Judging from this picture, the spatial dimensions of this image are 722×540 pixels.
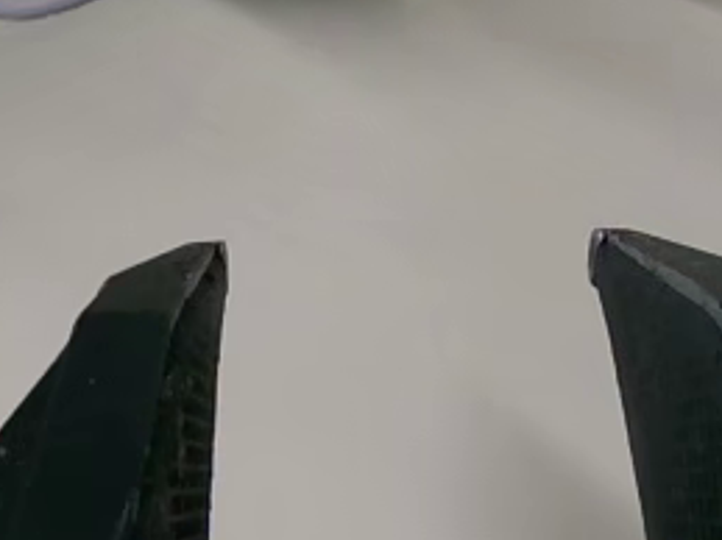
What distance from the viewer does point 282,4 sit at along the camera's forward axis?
234 millimetres

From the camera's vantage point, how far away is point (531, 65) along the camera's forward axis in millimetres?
203

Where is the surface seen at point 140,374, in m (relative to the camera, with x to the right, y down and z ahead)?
(-0.015, 0.007, 0.073)

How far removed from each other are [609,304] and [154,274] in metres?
0.04

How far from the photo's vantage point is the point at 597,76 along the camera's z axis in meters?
0.20

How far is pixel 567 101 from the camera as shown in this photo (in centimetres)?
19.7

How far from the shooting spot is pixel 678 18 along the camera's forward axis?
19.7 centimetres

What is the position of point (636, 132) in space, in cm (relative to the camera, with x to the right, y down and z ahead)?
(4.7, -2.4, 19.0)

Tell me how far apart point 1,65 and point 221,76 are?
0.07 metres

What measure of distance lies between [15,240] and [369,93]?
3.28 inches

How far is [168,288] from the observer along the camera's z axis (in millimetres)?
85

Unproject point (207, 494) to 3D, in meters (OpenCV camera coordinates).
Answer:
(-0.012, 0.017, 0.086)

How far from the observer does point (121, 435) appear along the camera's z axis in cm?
6.8

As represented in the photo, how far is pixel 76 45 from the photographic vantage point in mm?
253

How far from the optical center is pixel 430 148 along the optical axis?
0.20 meters

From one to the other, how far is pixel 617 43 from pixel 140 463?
0.507ft
